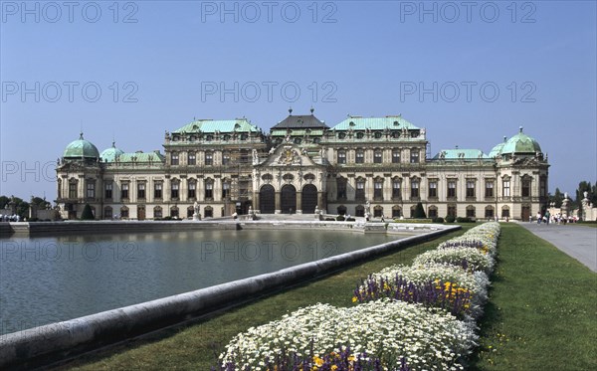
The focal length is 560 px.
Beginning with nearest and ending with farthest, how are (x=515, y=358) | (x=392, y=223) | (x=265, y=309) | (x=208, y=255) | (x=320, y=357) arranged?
(x=320, y=357) < (x=515, y=358) < (x=265, y=309) < (x=208, y=255) < (x=392, y=223)

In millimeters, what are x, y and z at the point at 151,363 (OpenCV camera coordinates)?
(-2541, 3084, 9758)

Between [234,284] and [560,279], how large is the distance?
1222 centimetres

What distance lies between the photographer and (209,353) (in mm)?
10281

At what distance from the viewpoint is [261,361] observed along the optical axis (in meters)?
7.90

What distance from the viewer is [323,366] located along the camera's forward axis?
24.2ft

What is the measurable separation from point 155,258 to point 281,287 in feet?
63.3

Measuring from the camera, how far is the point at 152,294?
21.5 metres

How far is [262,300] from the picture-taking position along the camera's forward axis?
50.4 feet

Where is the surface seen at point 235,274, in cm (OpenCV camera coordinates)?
(-297, 416, 2648)

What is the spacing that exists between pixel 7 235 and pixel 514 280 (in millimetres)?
53948

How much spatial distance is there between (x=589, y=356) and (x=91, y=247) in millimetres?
39618

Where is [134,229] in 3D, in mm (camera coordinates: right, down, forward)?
(-19788, 5293, 68125)

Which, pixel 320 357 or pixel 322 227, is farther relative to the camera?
pixel 322 227

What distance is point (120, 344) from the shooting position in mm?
10859

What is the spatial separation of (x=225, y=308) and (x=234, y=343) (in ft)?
12.5

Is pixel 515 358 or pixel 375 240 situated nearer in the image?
pixel 515 358

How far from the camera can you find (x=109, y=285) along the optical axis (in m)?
23.8

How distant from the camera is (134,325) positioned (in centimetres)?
1130

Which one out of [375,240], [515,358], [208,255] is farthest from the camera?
[375,240]

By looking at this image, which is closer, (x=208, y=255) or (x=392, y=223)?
(x=208, y=255)

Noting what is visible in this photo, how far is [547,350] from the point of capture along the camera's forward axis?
10992 mm

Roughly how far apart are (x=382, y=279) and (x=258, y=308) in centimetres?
321
